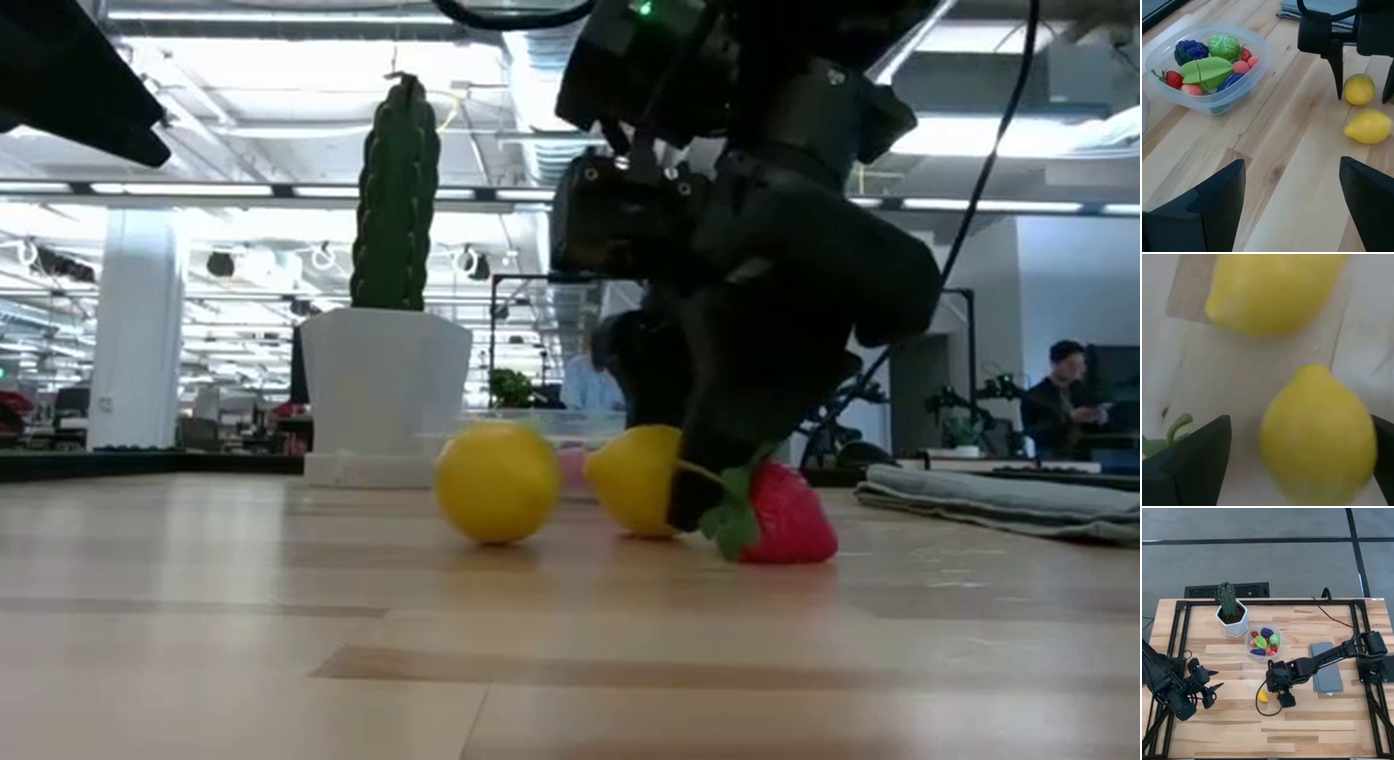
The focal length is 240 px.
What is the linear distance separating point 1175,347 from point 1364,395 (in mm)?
97

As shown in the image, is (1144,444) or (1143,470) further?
(1144,444)

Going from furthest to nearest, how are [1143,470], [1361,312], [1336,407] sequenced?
[1361,312] → [1336,407] → [1143,470]

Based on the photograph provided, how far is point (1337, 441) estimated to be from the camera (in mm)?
80

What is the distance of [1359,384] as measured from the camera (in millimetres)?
114

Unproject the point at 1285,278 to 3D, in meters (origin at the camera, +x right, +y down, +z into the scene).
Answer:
(0.006, -0.037, 0.088)

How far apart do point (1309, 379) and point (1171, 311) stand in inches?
3.25

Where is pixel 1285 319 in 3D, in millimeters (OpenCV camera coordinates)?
(7, -24, 97)

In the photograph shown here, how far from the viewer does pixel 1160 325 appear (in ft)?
0.416

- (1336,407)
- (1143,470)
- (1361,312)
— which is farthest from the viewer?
(1361,312)

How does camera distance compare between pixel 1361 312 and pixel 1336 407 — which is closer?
pixel 1336 407

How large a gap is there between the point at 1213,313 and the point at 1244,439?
0.199 feet

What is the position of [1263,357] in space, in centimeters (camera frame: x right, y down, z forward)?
(-0.2, -1.1, 12.0)

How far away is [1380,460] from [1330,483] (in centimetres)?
2.3

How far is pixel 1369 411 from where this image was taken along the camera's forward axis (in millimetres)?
112

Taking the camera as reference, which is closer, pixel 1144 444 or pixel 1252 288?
pixel 1252 288

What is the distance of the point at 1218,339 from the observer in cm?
12.3

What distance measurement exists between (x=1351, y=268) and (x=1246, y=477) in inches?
4.51

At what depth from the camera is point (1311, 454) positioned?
8.1 cm

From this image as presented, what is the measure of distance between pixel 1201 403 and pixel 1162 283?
67mm

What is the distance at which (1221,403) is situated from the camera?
0.120 metres

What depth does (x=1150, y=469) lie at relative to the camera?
0.061 metres

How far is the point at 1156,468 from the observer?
61mm
